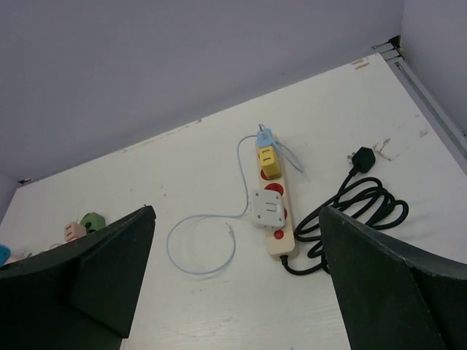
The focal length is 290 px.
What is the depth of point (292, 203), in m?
0.51
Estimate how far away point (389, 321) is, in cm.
8.2
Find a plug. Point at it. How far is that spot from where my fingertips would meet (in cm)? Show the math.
Where the fingertips would meet: pixel (236, 214), depth ≈ 14.9 cm
Plug: pixel (363, 160), depth ≈ 46.8 cm
Ahead = object depth - fingertip depth = 46.8 - 14.9 = 31.9 cm
Right of the fingertips ≈ 20.5 cm
Down from the fingertips ≈ -5.0 cm
Total distance = √(ahead² + right² + down²) = √(31.9² + 20.5² + (-5.0)²) = 38.2 cm
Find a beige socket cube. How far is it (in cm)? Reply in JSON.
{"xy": [75, 231], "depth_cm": 57.2}
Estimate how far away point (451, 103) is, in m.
0.49
